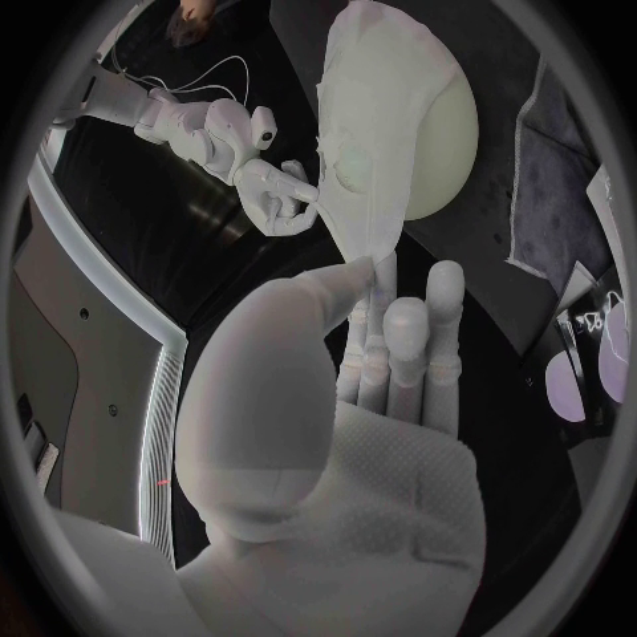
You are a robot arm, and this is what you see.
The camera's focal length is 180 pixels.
The camera sees point <209, 335> at a depth of 113 centimeters.
In this photo, of point <215, 187> and point <209, 300>, the more distant one is point <209, 300>.
From the look of it, point <179, 280> is 105 centimeters from the camera.
The depth of point <165, 362> is 102 centimeters.
The camera is separated from point <270, 274> by 106 centimeters.
In camera coordinates, point <182, 303> has a depth of 115 centimeters.
